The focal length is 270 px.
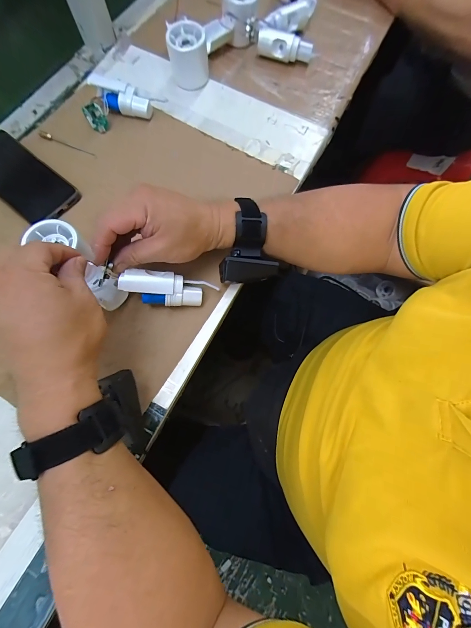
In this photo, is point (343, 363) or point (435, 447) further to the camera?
point (343, 363)

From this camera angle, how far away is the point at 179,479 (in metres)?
0.453

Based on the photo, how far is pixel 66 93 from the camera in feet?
1.412

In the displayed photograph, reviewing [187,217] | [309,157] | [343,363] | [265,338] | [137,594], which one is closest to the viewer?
[137,594]

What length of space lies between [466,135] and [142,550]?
104.4cm

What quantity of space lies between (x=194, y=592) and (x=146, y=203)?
310 mm

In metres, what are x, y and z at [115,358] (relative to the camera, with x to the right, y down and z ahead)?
(-0.140, 0.052, 0.311)

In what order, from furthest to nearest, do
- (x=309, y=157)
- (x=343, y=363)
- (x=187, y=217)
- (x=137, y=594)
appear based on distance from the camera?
(x=309, y=157), (x=343, y=363), (x=187, y=217), (x=137, y=594)

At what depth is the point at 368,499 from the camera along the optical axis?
19.0 centimetres

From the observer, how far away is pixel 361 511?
0.189 m

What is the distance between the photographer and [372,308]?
51.2 centimetres

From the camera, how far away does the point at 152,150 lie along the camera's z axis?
41.0 centimetres

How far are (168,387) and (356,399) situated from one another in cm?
20.2

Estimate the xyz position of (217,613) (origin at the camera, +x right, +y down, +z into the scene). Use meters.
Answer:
(-0.013, 0.219, 0.196)

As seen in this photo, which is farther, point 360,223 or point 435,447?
point 360,223

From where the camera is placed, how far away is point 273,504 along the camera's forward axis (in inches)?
15.37

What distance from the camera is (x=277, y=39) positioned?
0.438 metres

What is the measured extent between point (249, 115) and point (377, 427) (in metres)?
0.469

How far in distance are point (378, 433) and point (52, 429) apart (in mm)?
250

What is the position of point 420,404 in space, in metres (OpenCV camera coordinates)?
(0.138, 0.068, 0.201)

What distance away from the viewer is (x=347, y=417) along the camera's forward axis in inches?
10.43

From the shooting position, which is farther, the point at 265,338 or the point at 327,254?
the point at 265,338

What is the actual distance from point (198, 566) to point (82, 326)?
0.207m
